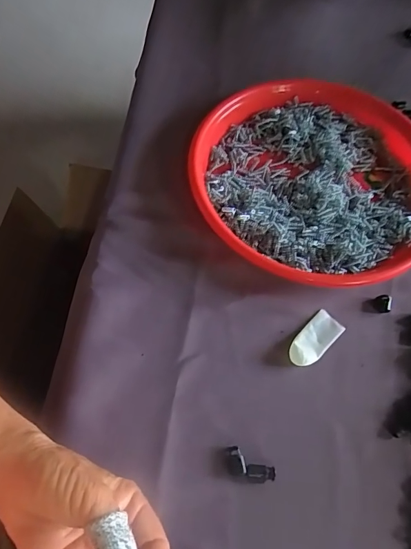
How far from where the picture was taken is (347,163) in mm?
428

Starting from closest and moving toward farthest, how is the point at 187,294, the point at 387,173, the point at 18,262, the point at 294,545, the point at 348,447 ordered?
the point at 294,545, the point at 348,447, the point at 187,294, the point at 387,173, the point at 18,262

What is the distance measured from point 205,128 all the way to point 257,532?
0.348 metres

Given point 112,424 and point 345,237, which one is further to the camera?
point 345,237

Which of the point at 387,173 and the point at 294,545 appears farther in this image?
the point at 387,173

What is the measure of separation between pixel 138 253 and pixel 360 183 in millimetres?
228

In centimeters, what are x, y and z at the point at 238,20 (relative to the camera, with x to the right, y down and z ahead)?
(4.1, -33.2, 58.0)

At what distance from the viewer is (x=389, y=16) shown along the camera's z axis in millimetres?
549

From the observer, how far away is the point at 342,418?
0.316m

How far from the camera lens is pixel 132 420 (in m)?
0.297

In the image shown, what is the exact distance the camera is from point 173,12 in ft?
1.915

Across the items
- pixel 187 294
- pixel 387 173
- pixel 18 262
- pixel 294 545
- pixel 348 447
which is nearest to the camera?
pixel 294 545

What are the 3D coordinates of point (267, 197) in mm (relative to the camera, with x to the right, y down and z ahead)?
(58, -71, 396)

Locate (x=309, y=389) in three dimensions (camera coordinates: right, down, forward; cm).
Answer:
(8.4, 9.4, 32.3)

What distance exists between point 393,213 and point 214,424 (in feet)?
0.830

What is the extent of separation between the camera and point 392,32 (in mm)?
545

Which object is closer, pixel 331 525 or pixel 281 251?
pixel 331 525

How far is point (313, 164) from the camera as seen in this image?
1.393ft

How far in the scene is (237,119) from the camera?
443 millimetres

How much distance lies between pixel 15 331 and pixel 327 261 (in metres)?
0.653

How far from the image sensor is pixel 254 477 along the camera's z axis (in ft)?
0.936

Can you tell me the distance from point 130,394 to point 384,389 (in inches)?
8.10

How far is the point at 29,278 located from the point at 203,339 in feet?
1.768
